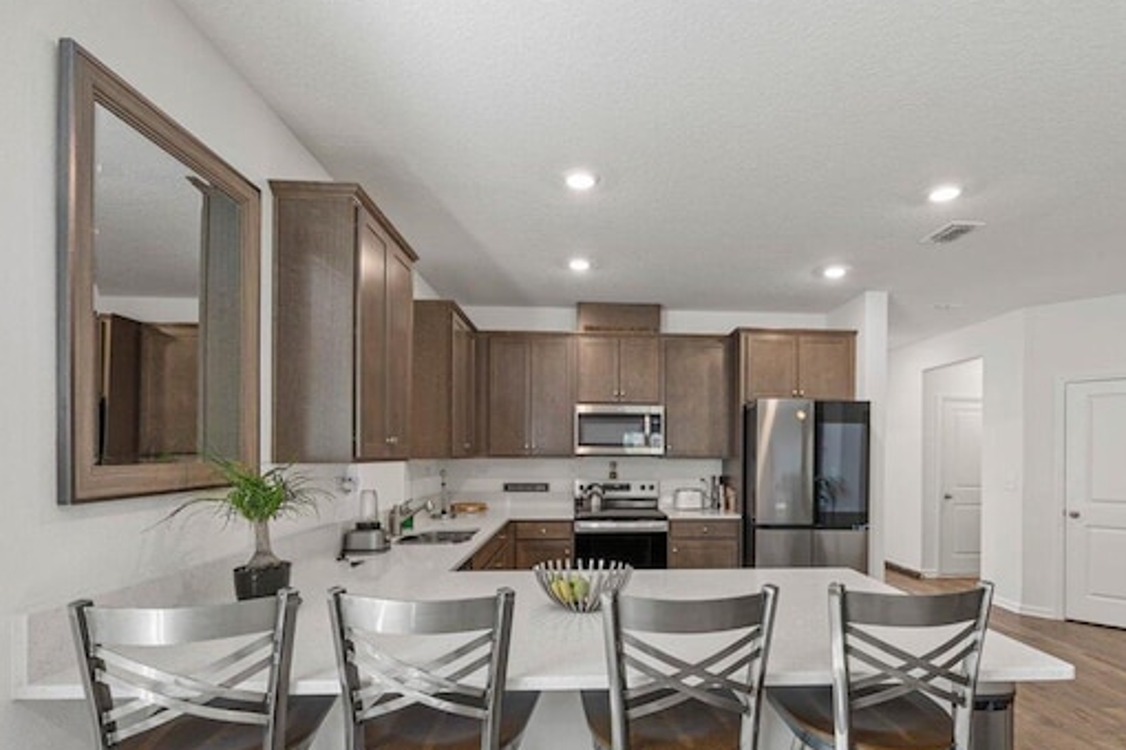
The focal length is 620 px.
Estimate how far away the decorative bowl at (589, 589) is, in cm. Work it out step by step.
Edges: (533, 569), (633, 569)
Actual span ≈ 30.6 cm
Apparent span = 633 - 533 = 100 px
Distance from the camera = focal length × actual span / apparent span = 620 × 30.6 / 100 = 189.7 cm
